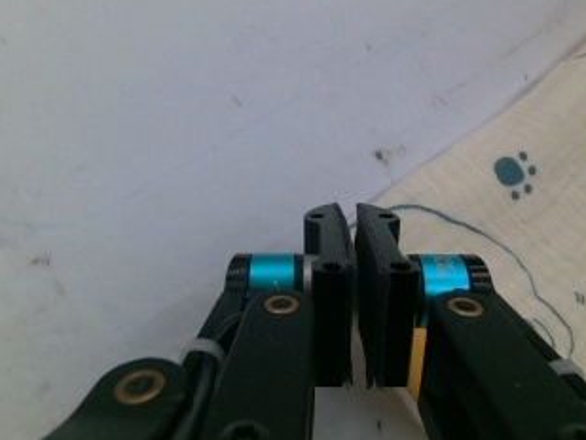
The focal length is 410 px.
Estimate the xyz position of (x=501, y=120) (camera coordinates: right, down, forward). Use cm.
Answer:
(8.5, -4.0, 16.4)

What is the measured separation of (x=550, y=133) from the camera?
16.1 cm

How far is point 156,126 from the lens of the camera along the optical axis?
0.148 metres

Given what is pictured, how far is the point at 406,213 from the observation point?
0.129 m

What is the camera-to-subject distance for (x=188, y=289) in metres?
0.121

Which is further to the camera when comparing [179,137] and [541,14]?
[541,14]

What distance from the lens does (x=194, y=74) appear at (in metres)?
0.161

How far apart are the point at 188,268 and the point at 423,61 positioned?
13.3cm

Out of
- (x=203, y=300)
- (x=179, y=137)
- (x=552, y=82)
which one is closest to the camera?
(x=203, y=300)

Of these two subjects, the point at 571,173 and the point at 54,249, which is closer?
the point at 54,249

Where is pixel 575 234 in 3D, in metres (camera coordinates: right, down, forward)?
(0.099, 0.005, 0.140)

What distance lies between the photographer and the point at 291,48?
0.570 ft

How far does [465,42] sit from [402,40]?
3.0 centimetres

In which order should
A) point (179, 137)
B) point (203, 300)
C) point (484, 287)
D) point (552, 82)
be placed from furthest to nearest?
point (552, 82)
point (179, 137)
point (203, 300)
point (484, 287)

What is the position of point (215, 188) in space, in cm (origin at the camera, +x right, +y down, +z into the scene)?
(-2.6, -1.0, 13.8)

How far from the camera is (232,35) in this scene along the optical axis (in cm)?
17.4

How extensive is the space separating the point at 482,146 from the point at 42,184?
0.508ft

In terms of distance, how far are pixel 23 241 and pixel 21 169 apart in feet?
0.088

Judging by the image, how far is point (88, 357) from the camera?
0.110 meters

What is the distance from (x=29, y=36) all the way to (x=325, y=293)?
164 mm

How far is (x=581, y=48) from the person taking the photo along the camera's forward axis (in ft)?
0.629

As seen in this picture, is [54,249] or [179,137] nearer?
[54,249]

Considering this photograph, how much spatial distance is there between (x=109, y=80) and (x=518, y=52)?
0.585ft
